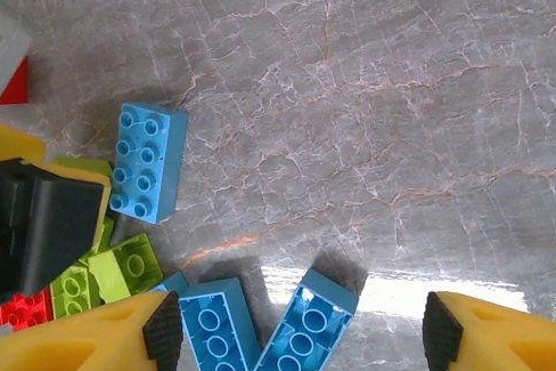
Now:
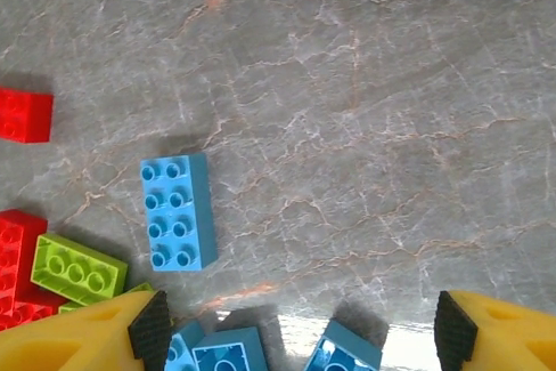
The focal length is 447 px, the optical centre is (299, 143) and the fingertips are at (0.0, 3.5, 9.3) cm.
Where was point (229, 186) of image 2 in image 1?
[206, 142]
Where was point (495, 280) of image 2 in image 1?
[467, 226]
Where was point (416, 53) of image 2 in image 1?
[389, 0]
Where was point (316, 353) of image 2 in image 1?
[294, 300]
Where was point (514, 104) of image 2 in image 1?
[487, 50]
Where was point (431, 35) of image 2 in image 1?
out of view
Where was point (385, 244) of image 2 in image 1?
[361, 195]
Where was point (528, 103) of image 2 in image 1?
[501, 49]
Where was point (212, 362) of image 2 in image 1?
[196, 311]
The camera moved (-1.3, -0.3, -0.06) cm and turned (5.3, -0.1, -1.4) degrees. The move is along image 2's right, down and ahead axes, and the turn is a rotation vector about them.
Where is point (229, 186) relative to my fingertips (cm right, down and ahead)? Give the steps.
Same point in image 1: (206, 142)
Lens distortion: small
Corrected for the turn = (206, 142) rotated by (-5.3, 0.1, 1.4) degrees = (206, 181)
Disparity in x = 206 − 229 = -23 px
Pixels from centre = 206 − 299 = -93 px
Depth = (focal length × move right − pixels from centre × move ahead) ÷ disparity = (447 × (-1.3) − (-93) × (-0.06)) ÷ (-23) = (-581.1 − 5.58) ÷ (-23) = -586.68 ÷ (-23) = 25.5 cm
Right of the camera = (x − centre x) × depth ÷ focal length = (229 − 299) × 25.5 ÷ 447 = -4.0 cm
Down from the camera = (y − centre y) × depth ÷ focal length = (186 − 143) × 25.5 ÷ 447 = 2.5 cm
Offset = (right, down, depth) − fingertips = (-4.0, 2.5, 25.5) − (0.0, 3.5, 9.3) = (-4.0, -1.0, 16.2) cm
Is that point where the fingertips would close? no
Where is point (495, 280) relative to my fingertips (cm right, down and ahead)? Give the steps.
Same point in image 1: (467, 226)
Lens distortion: small
Corrected for the turn = (467, 226) rotated by (-5.3, 0.1, 1.4) degrees = (469, 274)
Disparity in x = 469 − 495 = -26 px
Pixels from centre = 469 − 299 = 170 px
Depth = (focal length × move right − pixels from centre × move ahead) ÷ disparity = (447 × (-1.3) − 170 × (-0.06)) ÷ (-26) = (-581.1 − (-10.2)) ÷ (-26) = -570.9 ÷ (-26) = 22.0 cm
Right of the camera = (x − centre x) × depth ÷ focal length = (495 − 299) × 22.0 ÷ 447 = 9.6 cm
Down from the camera = (y − centre y) × depth ÷ focal length = (280 − 143) × 22.0 ÷ 447 = 6.7 cm
Offset = (right, down, depth) − fingertips = (9.6, 6.7, 22.0) − (0.0, 3.5, 9.3) = (9.6, 3.2, 12.7) cm
Is that point where the fingertips would close? no
